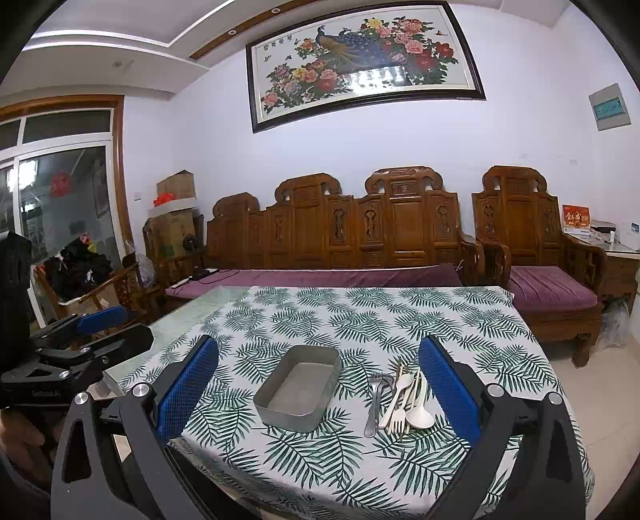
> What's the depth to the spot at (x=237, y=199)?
2.00 metres
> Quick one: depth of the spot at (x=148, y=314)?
1.34 metres
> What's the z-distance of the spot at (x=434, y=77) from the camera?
1.16 metres
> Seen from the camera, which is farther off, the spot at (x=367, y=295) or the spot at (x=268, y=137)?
The spot at (x=268, y=137)
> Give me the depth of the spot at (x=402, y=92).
1.29 metres
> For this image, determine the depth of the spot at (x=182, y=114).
2.00 metres
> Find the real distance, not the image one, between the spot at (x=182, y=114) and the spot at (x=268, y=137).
1.29 metres
